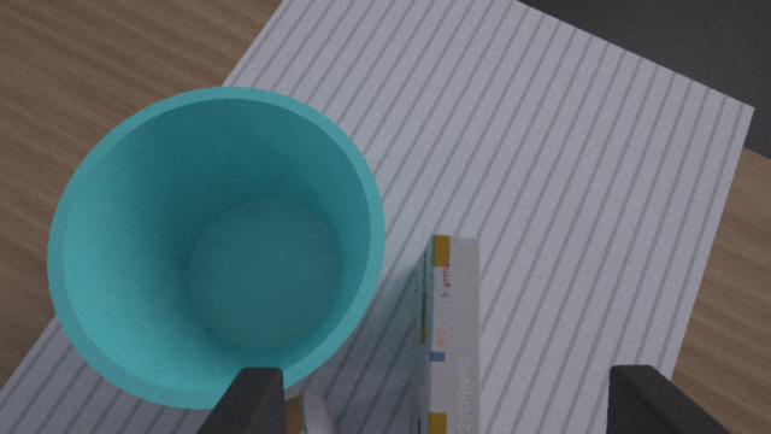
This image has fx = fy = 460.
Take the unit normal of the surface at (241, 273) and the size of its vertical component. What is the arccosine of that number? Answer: around 0 degrees
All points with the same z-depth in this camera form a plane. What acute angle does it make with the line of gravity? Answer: around 73 degrees
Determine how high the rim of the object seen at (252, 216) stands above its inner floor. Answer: around 0.07 metres
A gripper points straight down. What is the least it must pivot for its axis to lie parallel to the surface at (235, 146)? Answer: around 10 degrees
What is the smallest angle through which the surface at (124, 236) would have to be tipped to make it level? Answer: around 80 degrees
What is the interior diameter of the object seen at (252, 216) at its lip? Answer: around 0.09 metres
